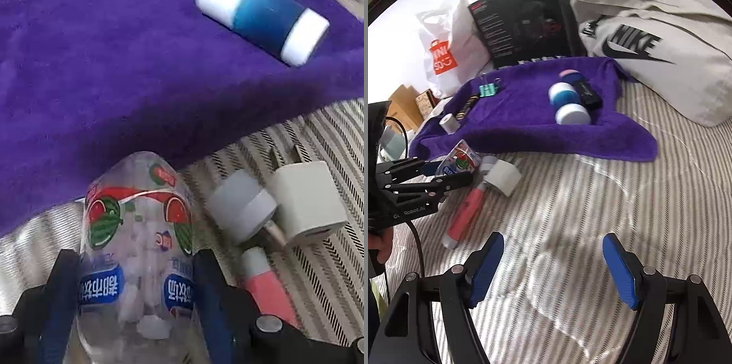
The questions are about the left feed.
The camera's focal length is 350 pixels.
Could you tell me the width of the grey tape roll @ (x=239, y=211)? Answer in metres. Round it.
Looks like 0.02 metres.
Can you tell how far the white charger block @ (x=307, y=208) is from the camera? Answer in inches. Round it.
Its depth is about 5 inches.
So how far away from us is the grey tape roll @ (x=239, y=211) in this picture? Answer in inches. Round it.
Estimated at 5 inches.
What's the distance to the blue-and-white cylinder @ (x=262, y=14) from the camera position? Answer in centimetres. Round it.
17 centimetres.
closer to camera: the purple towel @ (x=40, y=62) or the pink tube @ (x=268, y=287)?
The pink tube is the nearer one.
